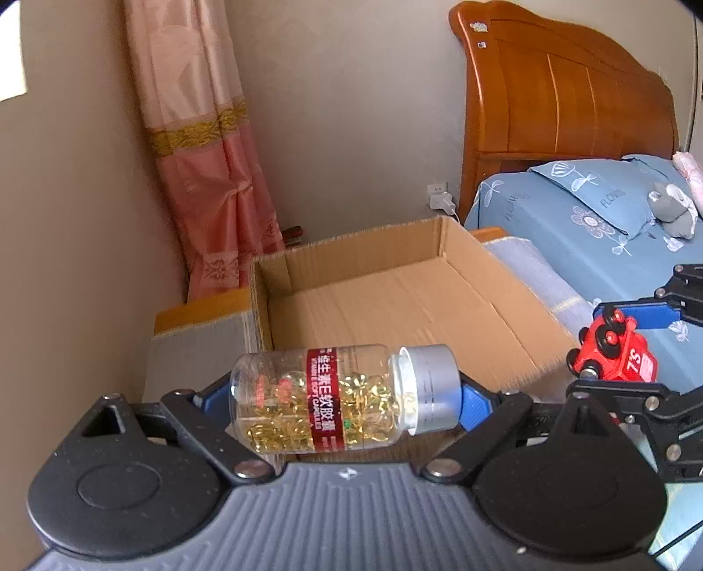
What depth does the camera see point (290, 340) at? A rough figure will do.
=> ~34 centimetres.
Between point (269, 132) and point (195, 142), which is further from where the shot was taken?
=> Point (269, 132).
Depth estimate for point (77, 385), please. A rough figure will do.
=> ~25 centimetres.
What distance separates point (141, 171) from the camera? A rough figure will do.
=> ~54 centimetres.
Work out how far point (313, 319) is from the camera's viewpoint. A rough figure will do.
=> ~36 centimetres.
